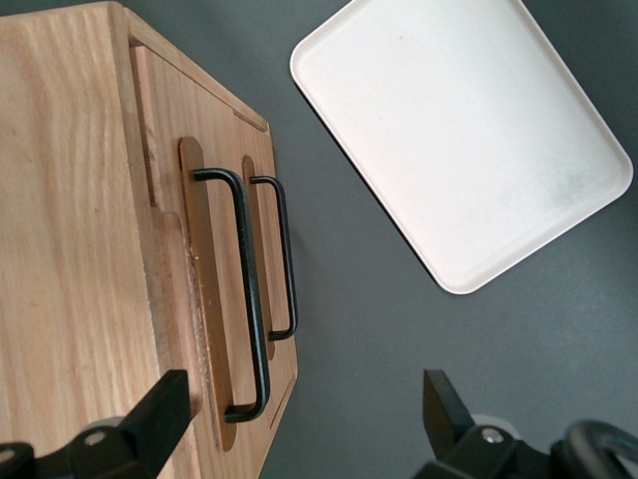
Q1. Which one's nearer, pixel column 477, row 131 or pixel column 170, row 265?
A1. Pixel column 170, row 265.

Q2. Give me the depth of pixel column 272, row 124. In millimetres, please.
A2. About 516 mm.

Q3. Find the distance between pixel column 352, row 189 and the camera. In millimetres, please.
A3. About 513 mm.

Q4. As seen in the photo, which lies farther from the camera: pixel column 112, row 107 or pixel column 354, row 301?
A4. Pixel column 354, row 301.

Q5. Let me know the depth of pixel column 293, row 170. In millimetres, please.
A5. About 520 mm.

